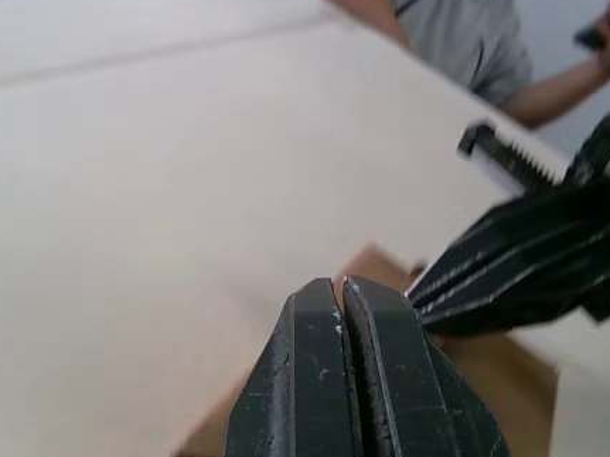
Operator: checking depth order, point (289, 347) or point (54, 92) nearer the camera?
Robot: Point (289, 347).
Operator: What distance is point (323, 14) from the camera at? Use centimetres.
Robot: 56.9 cm.
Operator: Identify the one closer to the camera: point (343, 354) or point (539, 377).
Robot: Point (343, 354).
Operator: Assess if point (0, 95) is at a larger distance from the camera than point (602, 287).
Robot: Yes.
